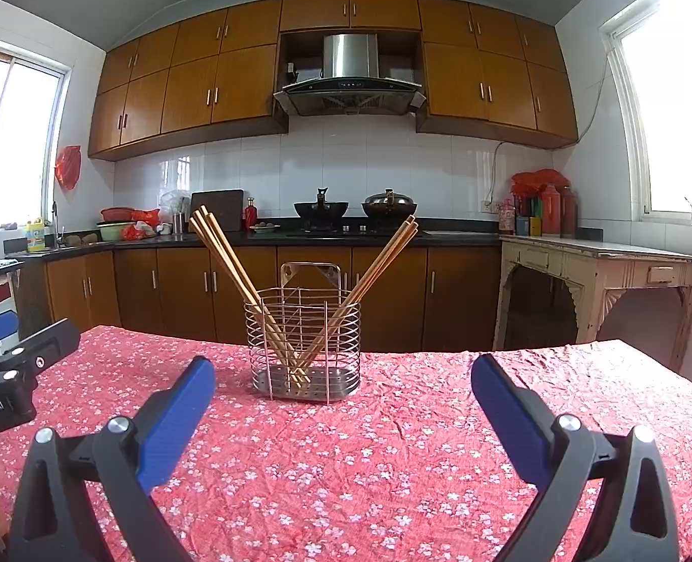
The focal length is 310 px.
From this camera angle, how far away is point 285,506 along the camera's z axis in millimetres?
208

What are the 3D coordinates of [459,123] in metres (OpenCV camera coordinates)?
(0.701, -0.962, 1.642)

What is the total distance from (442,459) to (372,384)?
17.4 centimetres

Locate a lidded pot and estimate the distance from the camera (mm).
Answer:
(390,206), 1649 mm

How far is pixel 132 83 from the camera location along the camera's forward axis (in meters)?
1.541

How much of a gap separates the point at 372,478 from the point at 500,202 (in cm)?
217.0

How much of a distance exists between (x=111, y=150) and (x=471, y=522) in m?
2.646

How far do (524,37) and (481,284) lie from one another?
70.86 inches

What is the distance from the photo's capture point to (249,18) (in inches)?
56.72

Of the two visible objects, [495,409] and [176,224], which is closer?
[495,409]

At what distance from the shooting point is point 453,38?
4.691ft

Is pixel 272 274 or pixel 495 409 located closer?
pixel 495 409

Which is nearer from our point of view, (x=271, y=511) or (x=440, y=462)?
(x=271, y=511)

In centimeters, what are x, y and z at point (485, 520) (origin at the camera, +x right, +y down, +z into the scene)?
(11.5, 19.8, 17.8)

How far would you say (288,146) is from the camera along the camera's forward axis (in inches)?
77.95

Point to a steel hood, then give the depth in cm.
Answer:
[349, 80], 145.5 cm

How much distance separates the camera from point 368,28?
4.773 feet

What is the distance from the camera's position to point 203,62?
1.513 meters

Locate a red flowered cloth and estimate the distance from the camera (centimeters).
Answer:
(395,449), 28.7 centimeters

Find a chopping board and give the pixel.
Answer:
(216,209)

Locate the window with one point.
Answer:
[6,141]

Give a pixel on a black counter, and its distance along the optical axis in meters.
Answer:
(295, 237), 1.561 meters

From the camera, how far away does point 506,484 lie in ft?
0.705
